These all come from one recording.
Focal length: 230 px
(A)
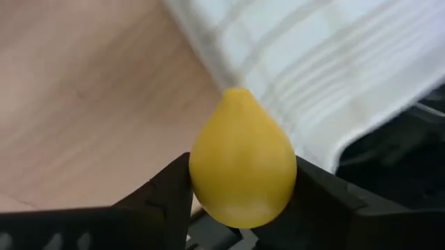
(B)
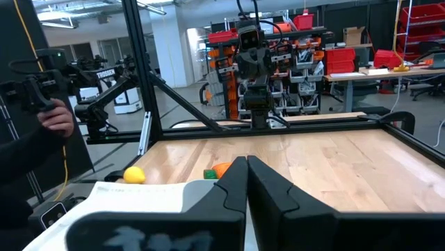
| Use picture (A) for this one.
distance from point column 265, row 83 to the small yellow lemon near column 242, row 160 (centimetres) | 5.2 |
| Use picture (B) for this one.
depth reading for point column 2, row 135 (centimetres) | 178.3 |
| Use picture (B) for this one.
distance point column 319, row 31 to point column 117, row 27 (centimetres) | 402.2 |
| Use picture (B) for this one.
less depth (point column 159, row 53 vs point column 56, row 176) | point column 56, row 176 |
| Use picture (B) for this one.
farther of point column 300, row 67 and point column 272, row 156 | point column 300, row 67 |
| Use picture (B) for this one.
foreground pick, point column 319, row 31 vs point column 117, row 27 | point column 319, row 31 |
